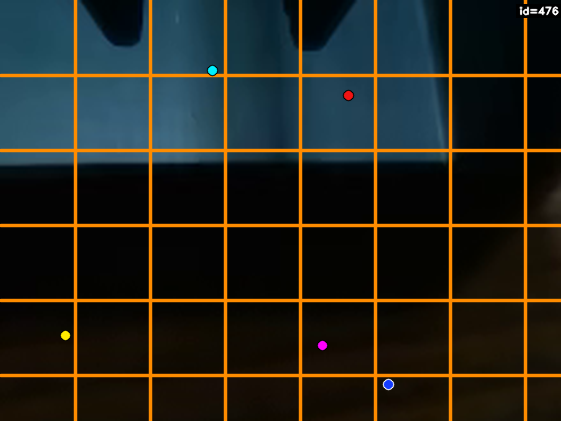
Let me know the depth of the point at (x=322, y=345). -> 11.2 cm.
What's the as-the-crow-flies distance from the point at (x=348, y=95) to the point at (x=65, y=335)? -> 5.7 cm.
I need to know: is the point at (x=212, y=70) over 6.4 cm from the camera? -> Yes.
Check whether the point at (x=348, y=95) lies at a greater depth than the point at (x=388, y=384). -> Yes.
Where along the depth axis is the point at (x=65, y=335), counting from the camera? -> 11.2 cm.
